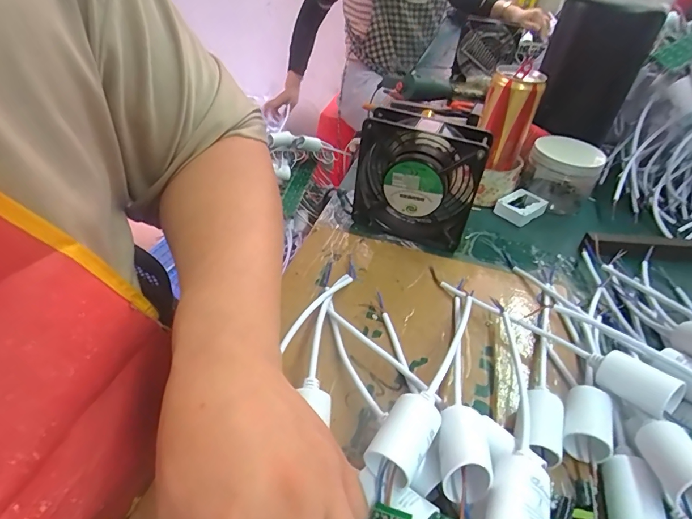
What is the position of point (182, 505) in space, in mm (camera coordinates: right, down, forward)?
(-66, 99, 168)

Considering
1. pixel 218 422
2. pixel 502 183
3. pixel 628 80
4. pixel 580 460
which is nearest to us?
pixel 218 422

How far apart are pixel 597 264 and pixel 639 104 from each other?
306mm

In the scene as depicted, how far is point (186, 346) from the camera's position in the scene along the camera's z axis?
0.22 metres

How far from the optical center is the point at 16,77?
17.7cm

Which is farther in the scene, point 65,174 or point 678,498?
point 678,498

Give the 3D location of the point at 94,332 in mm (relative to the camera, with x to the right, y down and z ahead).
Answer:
(-126, 37, 208)

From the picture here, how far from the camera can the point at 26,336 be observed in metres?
0.18

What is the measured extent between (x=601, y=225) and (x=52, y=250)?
530mm

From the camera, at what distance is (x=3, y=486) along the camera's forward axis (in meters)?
0.17

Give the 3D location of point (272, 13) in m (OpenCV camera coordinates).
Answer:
(-0.309, -1.044, 1.767)

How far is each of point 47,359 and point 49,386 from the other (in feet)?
0.04

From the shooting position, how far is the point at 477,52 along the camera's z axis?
84.4 centimetres

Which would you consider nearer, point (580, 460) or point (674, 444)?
point (674, 444)

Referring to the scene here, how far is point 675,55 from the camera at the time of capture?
50.7cm

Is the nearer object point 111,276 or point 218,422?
point 218,422

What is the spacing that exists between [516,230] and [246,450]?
0.40 m

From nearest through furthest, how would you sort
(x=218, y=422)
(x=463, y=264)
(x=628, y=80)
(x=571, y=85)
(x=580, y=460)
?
1. (x=218, y=422)
2. (x=580, y=460)
3. (x=463, y=264)
4. (x=628, y=80)
5. (x=571, y=85)

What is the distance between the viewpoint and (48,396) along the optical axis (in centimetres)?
18.5

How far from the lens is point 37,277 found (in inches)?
7.37

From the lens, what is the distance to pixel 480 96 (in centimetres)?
78.1

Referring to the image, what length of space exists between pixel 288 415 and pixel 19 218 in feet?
0.48

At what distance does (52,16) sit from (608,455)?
0.38 m
